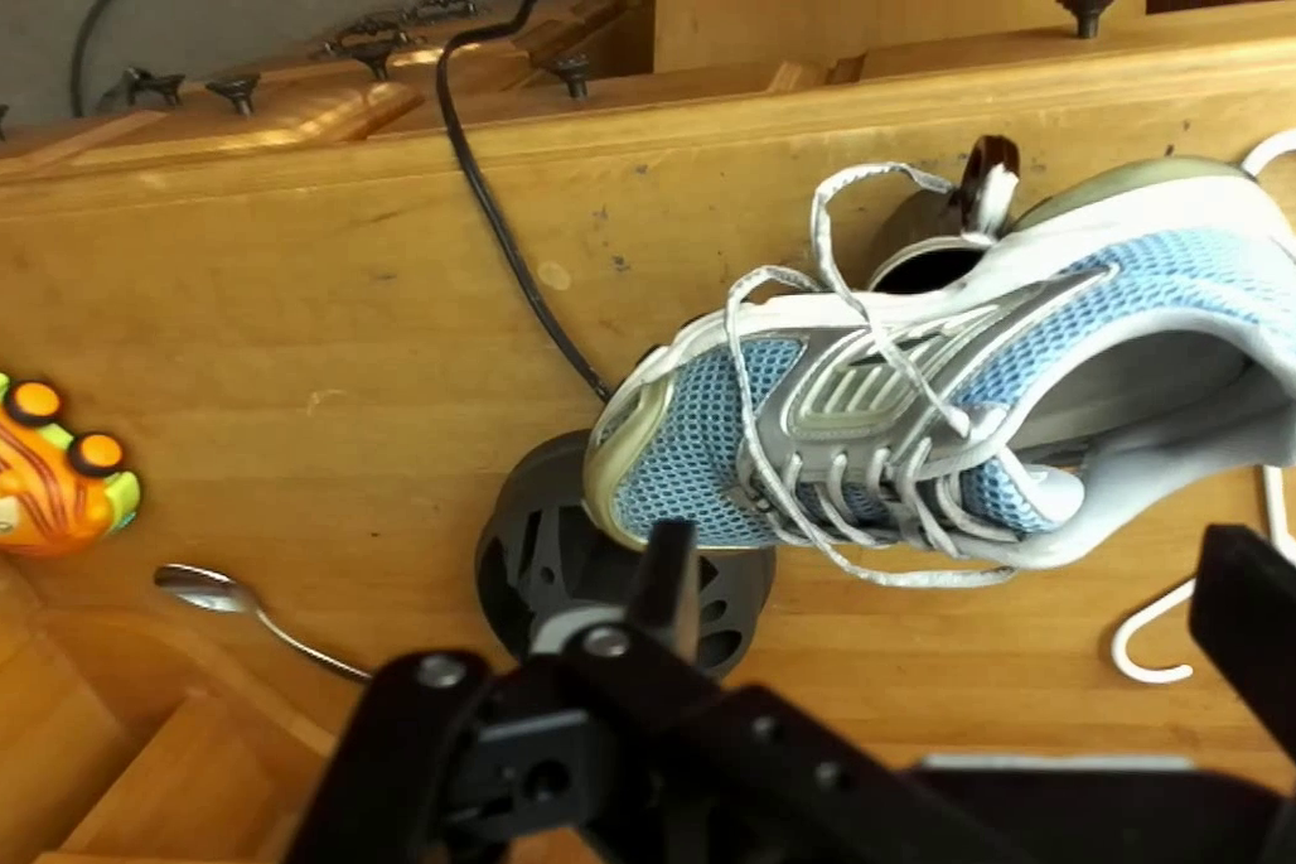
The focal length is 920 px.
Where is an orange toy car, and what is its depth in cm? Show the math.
Pixel: (47, 473)
Opposite edges: (47, 385), (47, 556)
Size in pixels = 556 − 385 = 171 px
Actual size ≈ 10.5 cm
Distance = focal length × actual size ÷ size in pixels = 920 × 10.5 ÷ 171 = 56.5 cm
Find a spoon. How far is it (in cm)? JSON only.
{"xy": [212, 587], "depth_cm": 62.6}
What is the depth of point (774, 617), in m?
0.586
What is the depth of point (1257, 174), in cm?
39.1
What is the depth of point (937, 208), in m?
0.378
